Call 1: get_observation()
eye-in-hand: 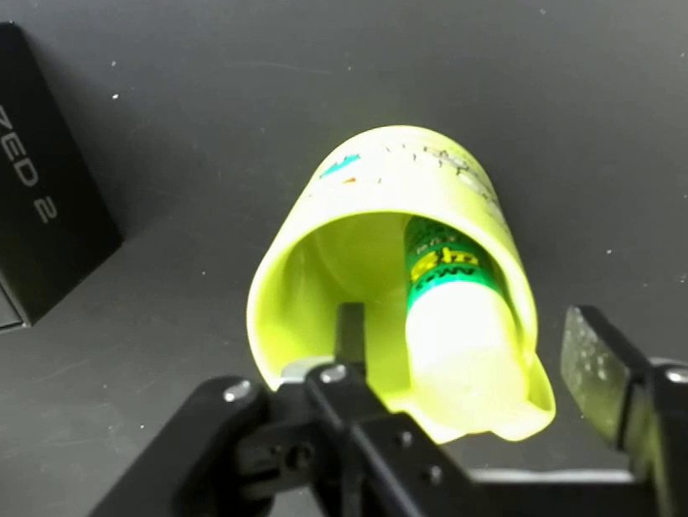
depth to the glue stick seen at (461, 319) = 7 inches
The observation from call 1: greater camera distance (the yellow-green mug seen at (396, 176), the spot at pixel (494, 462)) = the spot at pixel (494, 462)
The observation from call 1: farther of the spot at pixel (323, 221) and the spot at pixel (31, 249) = the spot at pixel (31, 249)
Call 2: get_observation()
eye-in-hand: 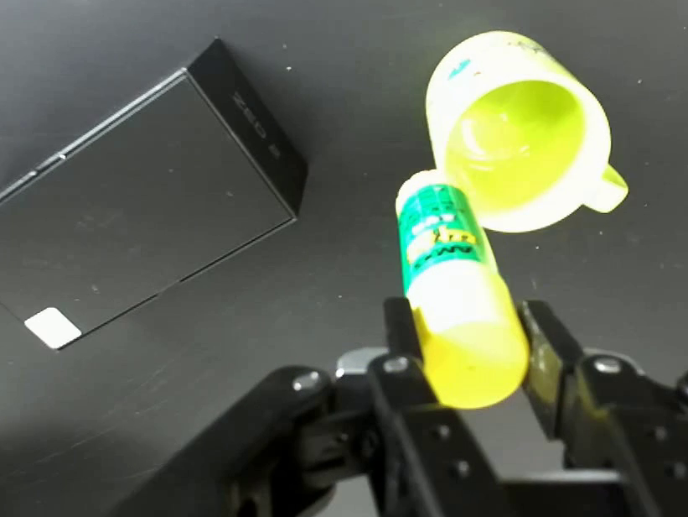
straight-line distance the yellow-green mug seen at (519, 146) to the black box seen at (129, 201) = 9 inches
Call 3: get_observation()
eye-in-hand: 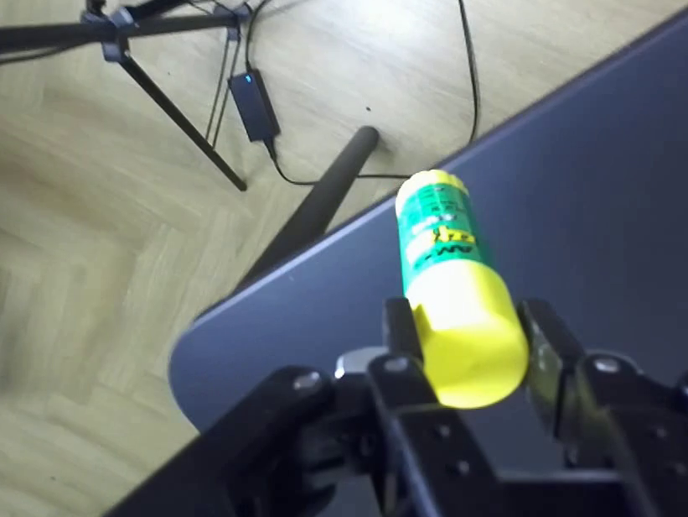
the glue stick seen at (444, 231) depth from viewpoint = 7 inches
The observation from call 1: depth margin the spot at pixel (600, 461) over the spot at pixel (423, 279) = 5 inches
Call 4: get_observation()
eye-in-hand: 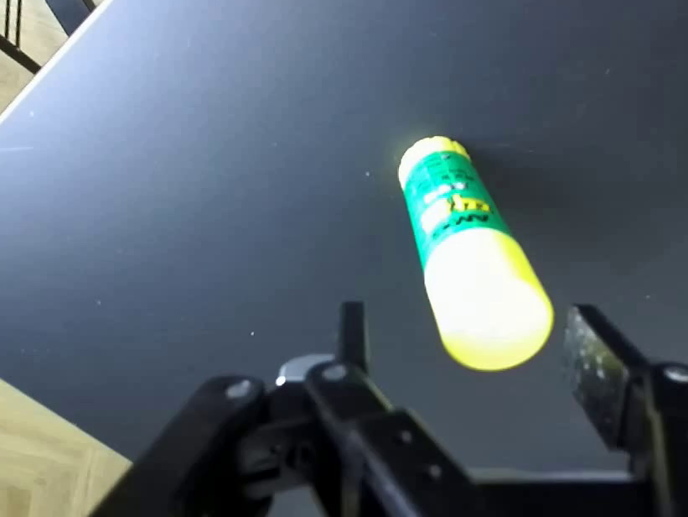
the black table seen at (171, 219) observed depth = 11 inches
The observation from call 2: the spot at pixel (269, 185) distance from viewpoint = 14 inches
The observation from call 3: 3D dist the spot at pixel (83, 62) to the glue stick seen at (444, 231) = 44 inches
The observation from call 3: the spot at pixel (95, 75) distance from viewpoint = 45 inches
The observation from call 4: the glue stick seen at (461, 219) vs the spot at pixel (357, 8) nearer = the glue stick seen at (461, 219)
